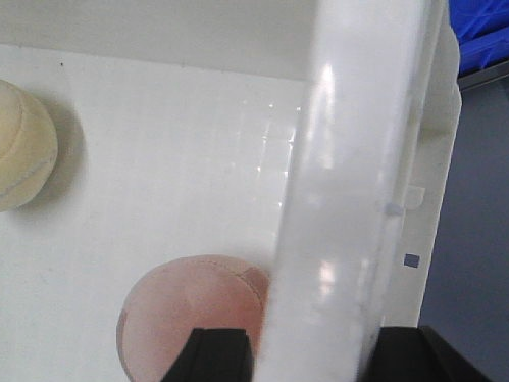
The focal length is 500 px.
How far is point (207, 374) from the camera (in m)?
0.089
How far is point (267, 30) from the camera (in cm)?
22.8
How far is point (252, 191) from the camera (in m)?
0.321
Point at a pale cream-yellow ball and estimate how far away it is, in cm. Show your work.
Location: (20, 147)
Opposite edges: (20, 89), (20, 205)
Span in pixels = 205 - 89 = 116 px
Real span: about 7.4 cm
Depth = focal length * real span / span in pixels = 500 * 7.4 / 116 = 31.9 cm
